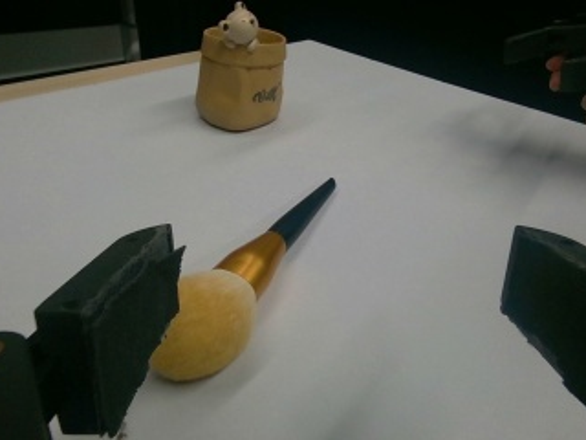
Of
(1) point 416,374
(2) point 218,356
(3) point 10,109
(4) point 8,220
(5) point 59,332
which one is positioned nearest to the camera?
(5) point 59,332

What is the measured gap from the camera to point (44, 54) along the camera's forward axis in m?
1.562

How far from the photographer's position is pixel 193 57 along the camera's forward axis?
0.604m

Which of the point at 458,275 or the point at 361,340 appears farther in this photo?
the point at 458,275

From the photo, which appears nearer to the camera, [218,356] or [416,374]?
[218,356]

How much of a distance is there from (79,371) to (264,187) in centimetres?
24.8

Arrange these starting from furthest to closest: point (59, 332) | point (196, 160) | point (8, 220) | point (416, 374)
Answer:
1. point (196, 160)
2. point (8, 220)
3. point (416, 374)
4. point (59, 332)

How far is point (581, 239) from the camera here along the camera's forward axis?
11.87 inches

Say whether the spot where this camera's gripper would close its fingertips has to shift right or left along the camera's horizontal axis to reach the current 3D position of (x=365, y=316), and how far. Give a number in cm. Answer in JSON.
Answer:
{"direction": "right", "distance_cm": 2.7}

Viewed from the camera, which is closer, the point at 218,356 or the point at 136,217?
the point at 218,356

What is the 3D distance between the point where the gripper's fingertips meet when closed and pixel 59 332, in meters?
0.072

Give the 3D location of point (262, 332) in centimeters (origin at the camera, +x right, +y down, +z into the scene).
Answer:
(-1.5, 5.7, 20.1)

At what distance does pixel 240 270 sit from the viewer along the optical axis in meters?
0.201

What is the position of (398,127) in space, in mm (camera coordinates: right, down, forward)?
(115, -101, 430)

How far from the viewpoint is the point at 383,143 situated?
0.392 meters

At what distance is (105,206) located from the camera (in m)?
0.265

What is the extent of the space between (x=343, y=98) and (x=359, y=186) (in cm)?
19.6

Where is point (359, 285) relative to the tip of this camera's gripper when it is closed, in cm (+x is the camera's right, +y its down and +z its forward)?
(2.7, 3.1, 12.2)

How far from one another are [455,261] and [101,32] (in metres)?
1.864

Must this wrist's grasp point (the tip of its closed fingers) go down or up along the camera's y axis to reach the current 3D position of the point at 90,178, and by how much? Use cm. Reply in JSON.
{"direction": "up", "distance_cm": 3.7}

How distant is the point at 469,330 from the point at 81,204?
25.2 cm

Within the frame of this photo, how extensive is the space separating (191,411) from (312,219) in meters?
0.144

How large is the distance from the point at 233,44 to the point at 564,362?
1.050 feet

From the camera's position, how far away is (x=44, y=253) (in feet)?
0.740

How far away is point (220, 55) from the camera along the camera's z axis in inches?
13.29

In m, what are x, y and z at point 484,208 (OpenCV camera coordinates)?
(0.157, -0.010, 0.320)

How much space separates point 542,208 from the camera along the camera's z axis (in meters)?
0.331
